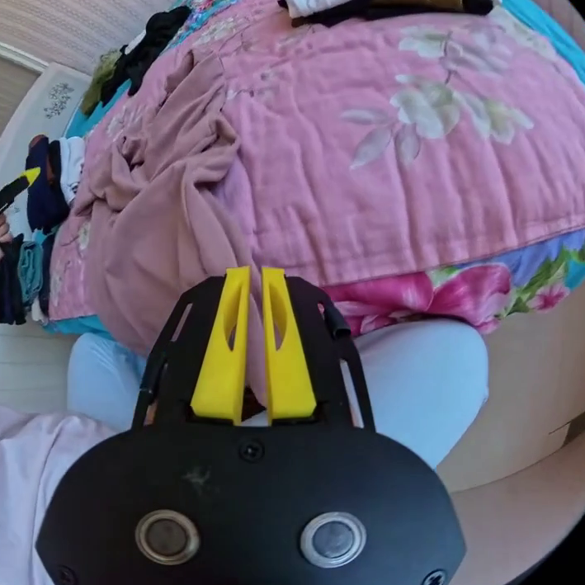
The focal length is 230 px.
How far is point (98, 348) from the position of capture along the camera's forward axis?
39.0 centimetres

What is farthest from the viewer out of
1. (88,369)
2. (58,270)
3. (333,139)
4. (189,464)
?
(58,270)

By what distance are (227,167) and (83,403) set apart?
1.554 ft

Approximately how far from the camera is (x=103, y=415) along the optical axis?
287mm

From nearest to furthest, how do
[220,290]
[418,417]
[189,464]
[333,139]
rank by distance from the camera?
[189,464] → [220,290] → [418,417] → [333,139]

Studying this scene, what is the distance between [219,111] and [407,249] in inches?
11.36

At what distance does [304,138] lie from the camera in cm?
19.9

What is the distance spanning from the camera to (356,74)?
0.18m

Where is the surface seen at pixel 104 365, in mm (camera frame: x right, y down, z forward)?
(-384, 165, 370)

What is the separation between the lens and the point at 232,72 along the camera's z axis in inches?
9.94

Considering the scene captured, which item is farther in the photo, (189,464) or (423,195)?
(423,195)

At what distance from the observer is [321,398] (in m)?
0.07

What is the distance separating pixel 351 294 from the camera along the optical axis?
20.1cm

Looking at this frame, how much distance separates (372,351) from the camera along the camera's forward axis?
205mm

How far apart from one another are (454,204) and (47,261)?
0.99 m

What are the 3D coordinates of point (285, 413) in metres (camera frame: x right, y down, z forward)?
(-0.001, 0.034, 0.062)

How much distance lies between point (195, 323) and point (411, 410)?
0.541 ft

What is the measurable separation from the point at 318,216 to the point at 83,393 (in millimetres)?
505

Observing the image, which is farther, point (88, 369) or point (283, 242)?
point (88, 369)

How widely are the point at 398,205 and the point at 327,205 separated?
0.195 ft

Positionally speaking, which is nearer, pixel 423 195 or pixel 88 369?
pixel 423 195

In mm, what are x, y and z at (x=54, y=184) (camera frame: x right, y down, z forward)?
(-700, -311, 395)

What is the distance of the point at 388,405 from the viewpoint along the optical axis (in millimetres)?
160
